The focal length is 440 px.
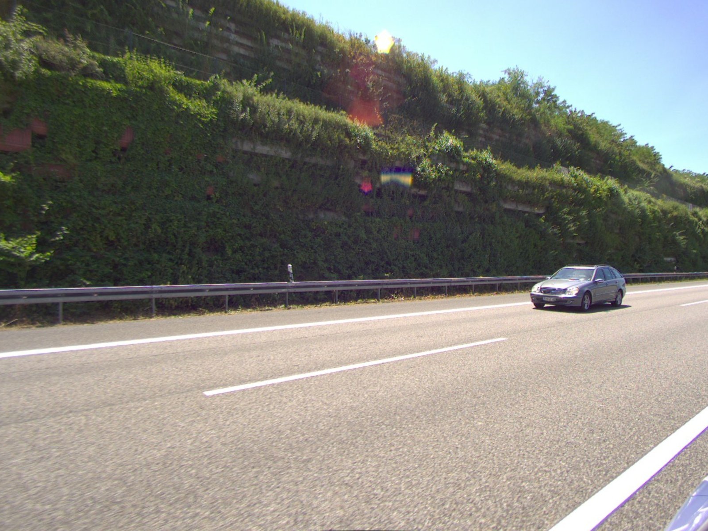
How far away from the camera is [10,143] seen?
12.6 m

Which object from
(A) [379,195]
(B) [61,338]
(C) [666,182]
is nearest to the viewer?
(B) [61,338]

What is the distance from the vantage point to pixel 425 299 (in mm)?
16654

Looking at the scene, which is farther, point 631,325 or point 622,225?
point 622,225

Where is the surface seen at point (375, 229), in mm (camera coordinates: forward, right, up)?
(20053, 992, 1572)

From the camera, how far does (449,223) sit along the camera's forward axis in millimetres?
23874

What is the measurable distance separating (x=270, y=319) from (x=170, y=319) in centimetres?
239

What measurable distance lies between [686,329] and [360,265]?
40.0ft

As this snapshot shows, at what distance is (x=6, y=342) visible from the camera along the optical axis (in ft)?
25.6

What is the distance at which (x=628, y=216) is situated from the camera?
3954 centimetres

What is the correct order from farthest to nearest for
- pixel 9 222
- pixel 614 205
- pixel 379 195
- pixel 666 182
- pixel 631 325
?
pixel 666 182 → pixel 614 205 → pixel 379 195 → pixel 9 222 → pixel 631 325

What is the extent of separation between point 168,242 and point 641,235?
1735 inches

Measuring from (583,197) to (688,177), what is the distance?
55.6m

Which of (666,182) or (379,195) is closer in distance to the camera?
(379,195)

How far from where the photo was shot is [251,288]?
13119mm

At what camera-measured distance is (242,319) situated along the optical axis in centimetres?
1084

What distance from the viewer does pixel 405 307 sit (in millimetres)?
13774

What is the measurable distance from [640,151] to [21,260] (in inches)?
2881

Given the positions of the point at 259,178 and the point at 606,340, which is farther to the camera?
the point at 259,178

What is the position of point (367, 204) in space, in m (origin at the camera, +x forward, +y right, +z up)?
(20.58, 0.64, 2.77)

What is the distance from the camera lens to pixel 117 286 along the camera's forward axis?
12.7 meters

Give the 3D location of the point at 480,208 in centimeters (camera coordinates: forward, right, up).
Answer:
(2576, 752, 326)

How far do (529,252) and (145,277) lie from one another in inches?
910
